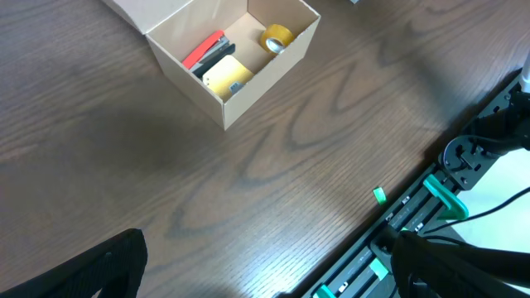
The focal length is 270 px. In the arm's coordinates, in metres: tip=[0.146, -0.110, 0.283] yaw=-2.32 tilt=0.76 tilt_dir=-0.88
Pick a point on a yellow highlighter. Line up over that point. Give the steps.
Yellow highlighter: pixel (227, 77)
Going straight down, the gripper lands at: (239, 233)
Gap right in the image ≈ -0.030 m
Gap up in the image ≈ 0.235 m
Image right, in the arm's axes = (cos(yaw), sin(yaw)) = (cos(-2.32), sin(-2.32)) = (-0.681, -0.732)
Image up, in the arm's axes = (-sin(yaw), cos(yaw)) = (0.732, -0.681)
Move = gap right · image right + gap up · image up = -0.030 · (-0.681, -0.732) + 0.235 · (0.732, -0.681) = (0.192, -0.138) m
New position = tip + move = (0.146, -0.110) + (0.192, -0.138) = (0.338, -0.248) m
Length of the move = √(0.192² + (-0.138)²) = 0.236 m
Lined up before moving (within 0.02 m)? 0.236 ≥ 0.02, so no
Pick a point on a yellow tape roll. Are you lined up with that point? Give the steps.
Yellow tape roll: pixel (277, 36)
Going straight down, the gripper lands at: (239, 233)
Gap right in the image ≈ 0.043 m
Gap up in the image ≈ 0.289 m
Image right, in the arm's axes = (cos(yaw), sin(yaw)) = (cos(-2.32), sin(-2.32)) = (-0.681, -0.732)
Image up, in the arm's axes = (-sin(yaw), cos(yaw)) = (0.732, -0.681)
Move = gap right · image right + gap up · image up = 0.043 · (-0.681, -0.732) + 0.289 · (0.732, -0.681) = (0.182, -0.228) m
New position = tip + move = (0.146, -0.110) + (0.182, -0.228) = (0.328, -0.338) m
Length of the move = √(0.182² + (-0.228)²) = 0.292 m
Lined up (within 0.02 m)? 0.292 ≥ 0.02, so no
